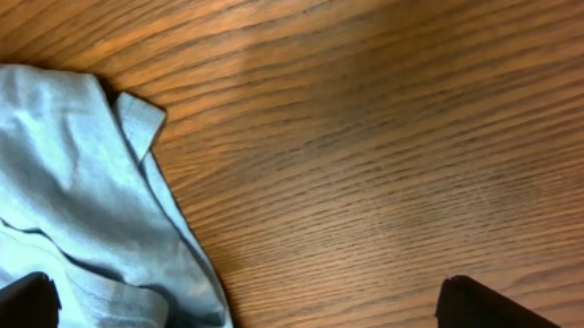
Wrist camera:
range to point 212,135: 193 mm
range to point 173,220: 216 mm
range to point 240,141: 193 mm
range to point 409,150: 186 mm
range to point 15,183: 166 mm
